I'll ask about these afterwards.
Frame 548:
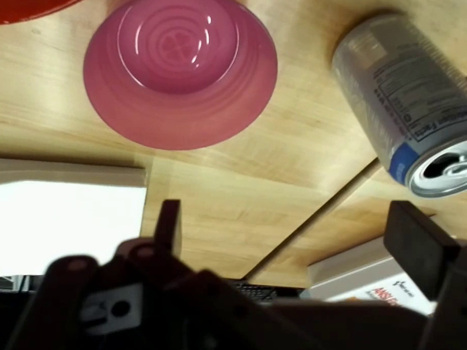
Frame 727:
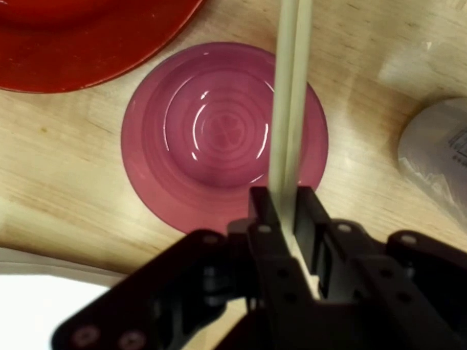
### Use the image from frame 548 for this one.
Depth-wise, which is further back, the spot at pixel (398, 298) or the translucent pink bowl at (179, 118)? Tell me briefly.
The spot at pixel (398, 298) lies farther out.

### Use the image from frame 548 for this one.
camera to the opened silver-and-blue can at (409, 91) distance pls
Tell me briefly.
Estimated at 220mm.

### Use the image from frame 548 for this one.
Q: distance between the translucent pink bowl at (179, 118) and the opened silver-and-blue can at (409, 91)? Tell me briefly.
Approximately 156mm.

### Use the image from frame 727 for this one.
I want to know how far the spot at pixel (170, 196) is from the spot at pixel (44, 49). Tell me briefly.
approx 118mm

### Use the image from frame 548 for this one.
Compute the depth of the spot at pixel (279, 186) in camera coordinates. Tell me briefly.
Looks like 414mm.

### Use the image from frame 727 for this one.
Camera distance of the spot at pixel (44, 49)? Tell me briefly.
Depth: 222mm.

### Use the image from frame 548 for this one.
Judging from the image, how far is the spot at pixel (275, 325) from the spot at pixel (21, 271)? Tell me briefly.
That's roughly 383mm.

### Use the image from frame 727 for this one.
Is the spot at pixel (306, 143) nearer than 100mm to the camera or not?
No.

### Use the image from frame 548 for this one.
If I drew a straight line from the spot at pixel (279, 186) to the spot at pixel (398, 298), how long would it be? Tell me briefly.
About 285mm, straight-line.

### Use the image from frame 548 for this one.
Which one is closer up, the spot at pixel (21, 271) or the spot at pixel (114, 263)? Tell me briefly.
The spot at pixel (114, 263) is the nearer one.

